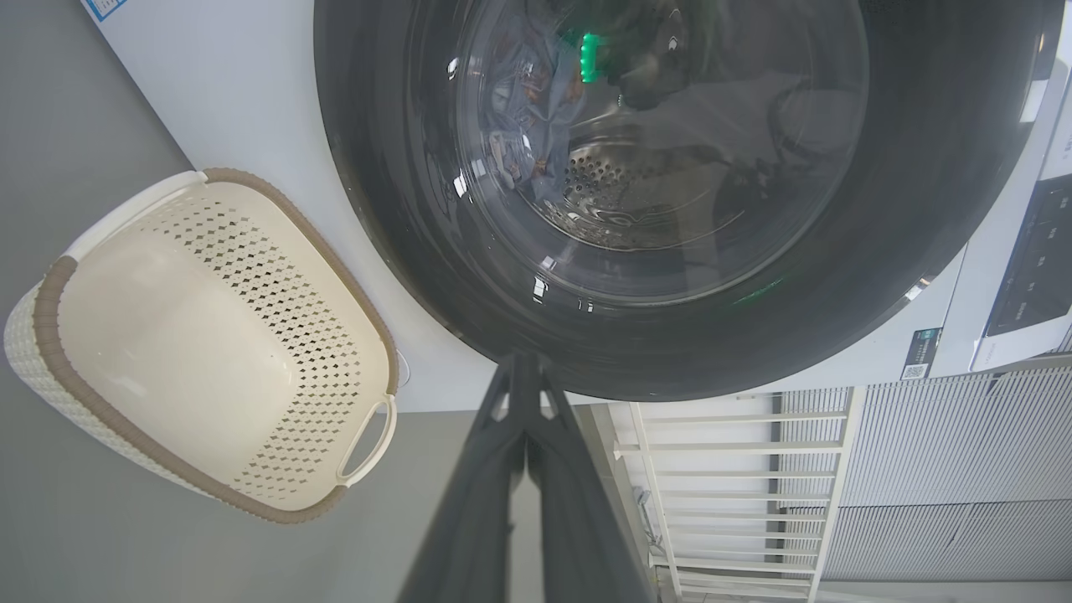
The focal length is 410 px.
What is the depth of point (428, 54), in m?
0.279
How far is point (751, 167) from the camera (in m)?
0.315
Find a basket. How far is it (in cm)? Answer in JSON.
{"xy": [198, 337], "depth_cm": 41.1}
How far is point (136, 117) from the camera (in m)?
0.372
